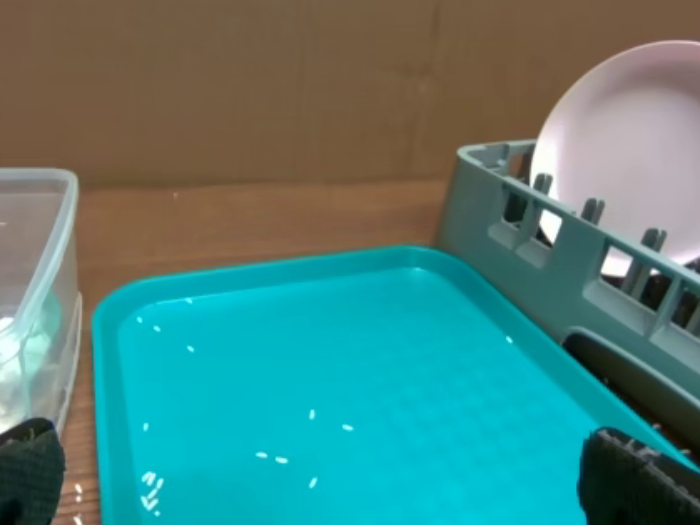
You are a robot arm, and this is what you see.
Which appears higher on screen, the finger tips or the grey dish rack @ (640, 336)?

In the image, the grey dish rack @ (640, 336) appears higher than the finger tips.

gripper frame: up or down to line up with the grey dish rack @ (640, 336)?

You'd move down.

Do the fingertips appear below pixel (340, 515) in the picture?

No.

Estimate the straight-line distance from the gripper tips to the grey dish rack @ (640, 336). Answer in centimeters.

My estimate: 31.8 cm.

